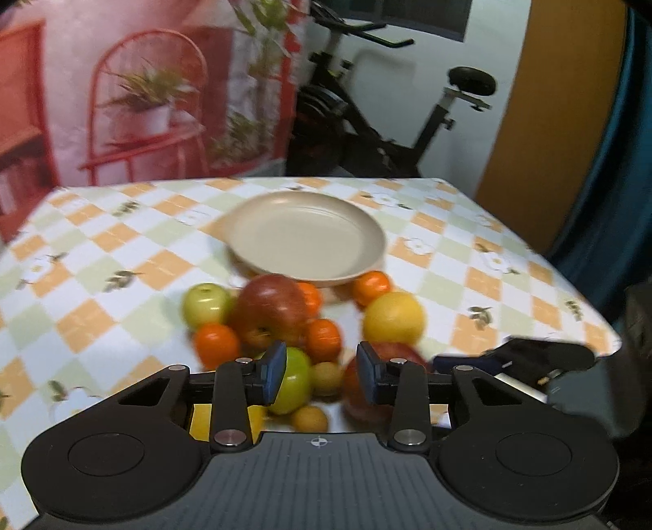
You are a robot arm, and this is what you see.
<question>Determine the physical width of the red apple at (270, 310).</question>
<answer>Approximately 56 mm</answer>
<question>How much distance lies between the red plant poster at (116, 91) and the beige plate at (320, 240), point to point?</question>
<answer>Approximately 732 mm</answer>
<question>how far is it the red apple at (270, 310) to the exercise bike at (320, 146)</question>
<answer>Approximately 1339 mm</answer>
